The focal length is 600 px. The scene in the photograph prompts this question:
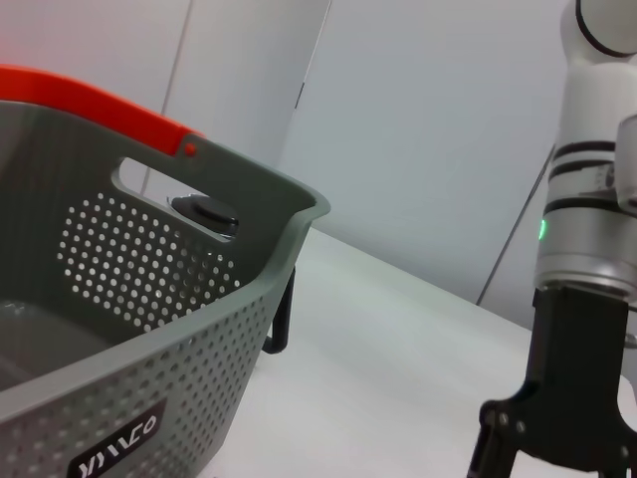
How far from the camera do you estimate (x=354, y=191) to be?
99.4cm

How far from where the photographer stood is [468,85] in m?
0.905

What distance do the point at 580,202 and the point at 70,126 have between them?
1.175ft

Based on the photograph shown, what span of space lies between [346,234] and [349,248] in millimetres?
53

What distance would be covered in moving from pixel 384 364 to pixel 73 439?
1.470 ft

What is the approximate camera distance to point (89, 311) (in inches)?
19.23

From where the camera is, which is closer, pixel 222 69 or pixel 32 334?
pixel 32 334

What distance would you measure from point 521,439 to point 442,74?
0.707 m

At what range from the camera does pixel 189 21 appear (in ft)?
2.027

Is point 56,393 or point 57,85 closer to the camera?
point 56,393

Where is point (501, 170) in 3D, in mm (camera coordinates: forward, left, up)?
(922, -286, 110)

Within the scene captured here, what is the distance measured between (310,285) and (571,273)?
0.461 metres

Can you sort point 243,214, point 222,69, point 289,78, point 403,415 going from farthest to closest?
point 289,78
point 222,69
point 403,415
point 243,214

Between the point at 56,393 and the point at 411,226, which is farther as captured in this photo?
the point at 411,226

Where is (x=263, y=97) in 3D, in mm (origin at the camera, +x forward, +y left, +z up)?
(849, 68, 205)

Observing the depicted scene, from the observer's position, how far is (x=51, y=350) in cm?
46.4

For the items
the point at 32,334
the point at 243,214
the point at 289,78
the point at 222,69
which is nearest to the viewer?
the point at 243,214

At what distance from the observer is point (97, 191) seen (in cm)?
46.8

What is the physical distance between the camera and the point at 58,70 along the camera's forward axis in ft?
1.600

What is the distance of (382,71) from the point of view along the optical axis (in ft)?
3.067

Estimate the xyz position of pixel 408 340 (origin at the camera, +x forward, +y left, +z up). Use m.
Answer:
(0.714, -0.113, -0.114)

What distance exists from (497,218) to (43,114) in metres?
0.690

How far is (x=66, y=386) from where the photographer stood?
0.196m
